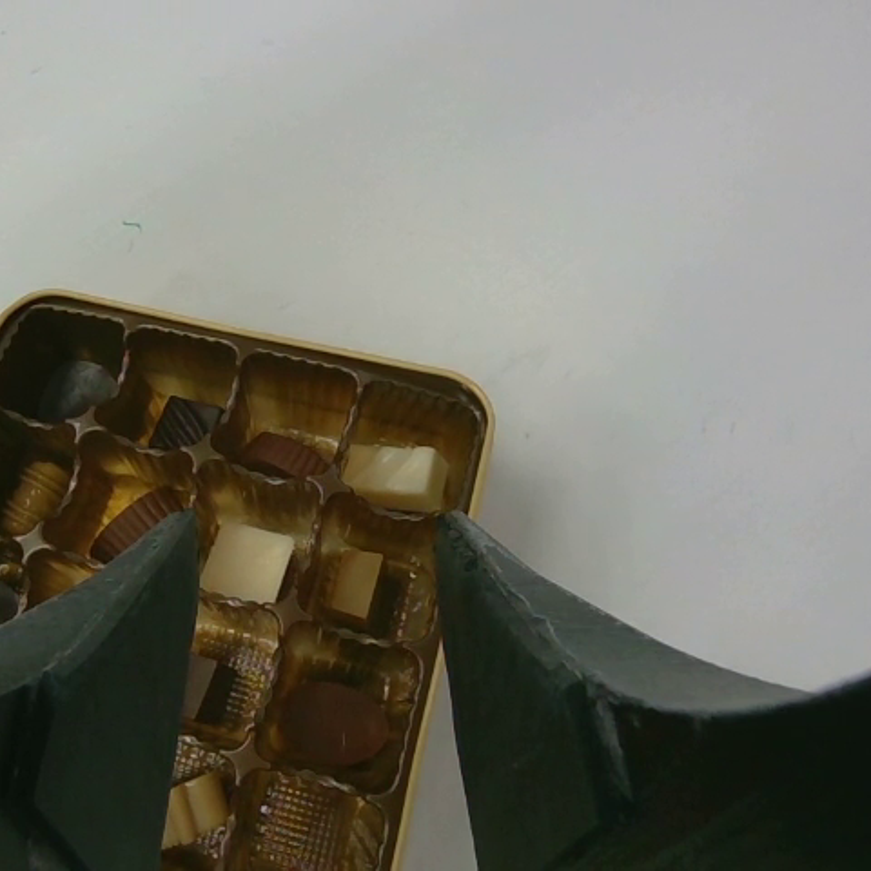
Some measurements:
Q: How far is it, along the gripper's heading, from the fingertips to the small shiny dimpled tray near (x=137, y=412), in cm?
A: Along the gripper's pointing direction, the small shiny dimpled tray near (x=137, y=412) lies ahead of the fingertips by 11 centimetres.
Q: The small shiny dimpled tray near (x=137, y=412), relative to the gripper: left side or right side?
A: The side of the gripper that the small shiny dimpled tray near (x=137, y=412) is on is the left.
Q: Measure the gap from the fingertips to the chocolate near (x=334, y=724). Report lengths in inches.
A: The gap from the gripper tips to the chocolate near (x=334, y=724) is around 5 inches.
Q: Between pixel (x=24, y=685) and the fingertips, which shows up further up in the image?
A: In the image, the fingertips appear further up.
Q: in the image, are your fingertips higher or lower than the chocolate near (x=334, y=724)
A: The fingertips are higher in the image.
